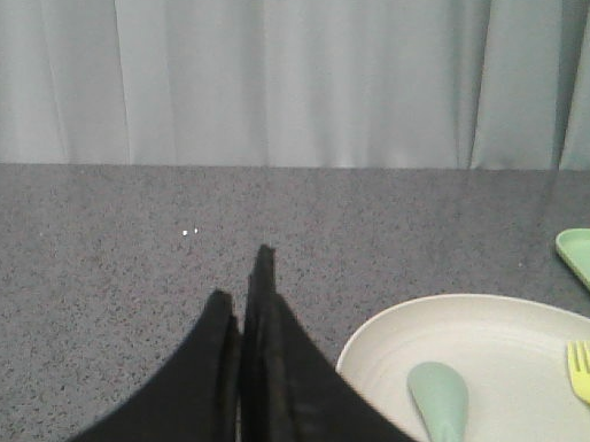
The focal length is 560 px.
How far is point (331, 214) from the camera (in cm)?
62.3
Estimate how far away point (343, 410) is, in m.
0.076
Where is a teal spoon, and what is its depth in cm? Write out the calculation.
Location: (439, 388)
Edge pixels: (424, 422), (466, 405)
Apparent size = sqrt((466 - 424)^2 + (422 - 405)^2) = 45 px
Actual size: about 3.0 cm
Depth = focal length * actual size / apparent size = 560 * 3.0 / 45 = 37.3 cm
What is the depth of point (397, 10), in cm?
65.2
